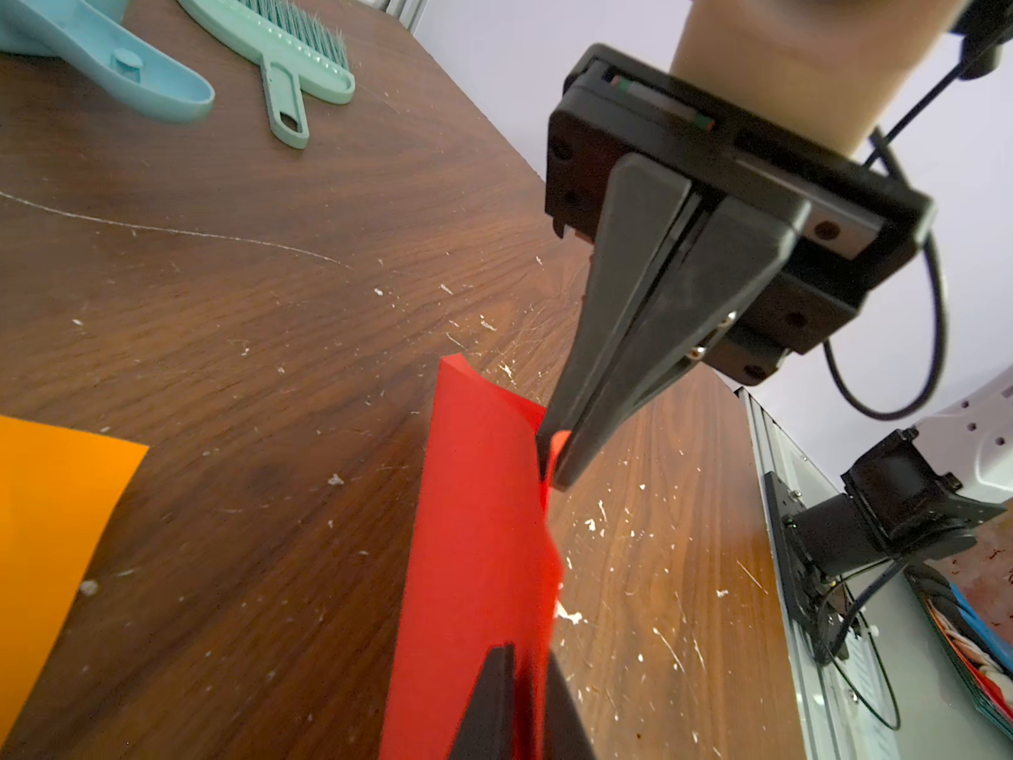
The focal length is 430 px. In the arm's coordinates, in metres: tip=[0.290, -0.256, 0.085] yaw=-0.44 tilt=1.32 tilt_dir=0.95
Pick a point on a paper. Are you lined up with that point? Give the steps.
Paper: at (14, 489)
Spot straight below the gripper: (396, 719)
Error right in the image ≈ -0.115 m
Error up in the image ≈ 0.034 m
Image right, in the arm's axes = (cos(yaw), sin(yaw)) = (cos(-0.44), sin(-0.44)) = (0.905, -0.426)
Image up, in the arm's axes = (-sin(yaw), cos(yaw)) = (0.426, 0.905)
Move = error right × image right + error up × image up = -0.115 × (0.905, -0.426) + 0.034 × (0.426, 0.905) = (-0.090, 0.080) m
Goal = tip + move = (0.290, -0.256) + (-0.090, 0.080) = (0.200, -0.176) m
Length of the move = √((-0.090)² + 0.080²) = 0.120 m
Lined up (within 0.02 m)? 0.120 ≥ 0.02, so no
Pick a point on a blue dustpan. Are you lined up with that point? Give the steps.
Blue dustpan: at (73, 30)
Spot straight below the gripper: (396, 719)
Error right in the image ≈ -0.186 m
Error up in the image ≈ 0.177 m
Image right, in the arm's axes = (cos(yaw), sin(yaw)) = (cos(-0.44), sin(-0.44)) = (0.905, -0.426)
Image up, in the arm's axes = (-sin(yaw), cos(yaw)) = (0.426, 0.905)
Move = error right × image right + error up × image up = -0.186 × (0.905, -0.426) + 0.177 × (0.426, 0.905) = (-0.093, 0.239) m
Goal = tip + move = (0.290, -0.256) + (-0.093, 0.239) = (0.197, -0.017) m
Length of the move = √((-0.093)² + 0.239²) = 0.256 m
Lined up (within 0.02 m)? 0.256 ≥ 0.02, so no
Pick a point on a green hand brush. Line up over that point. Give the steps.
Green hand brush: at (267, 30)
Spot straight below the gripper: (396, 719)
Error right in the image ≈ -0.187 m
Error up in the image ≈ 0.364 m
Image right, in the arm's axes = (cos(yaw), sin(yaw)) = (cos(-0.44), sin(-0.44)) = (0.905, -0.426)
Image up, in the arm's axes = (-sin(yaw), cos(yaw)) = (0.426, 0.905)
Move = error right × image right + error up × image up = -0.187 × (0.905, -0.426) + 0.364 × (0.426, 0.905) = (-0.014, 0.409) m
Goal = tip + move = (0.290, -0.256) + (-0.014, 0.409) = (0.276, 0.153) m
Length of the move = √((-0.014)² + 0.409²) = 0.409 m
Lined up before the move (within 0.02 m)? 0.409 ≥ 0.02, so no
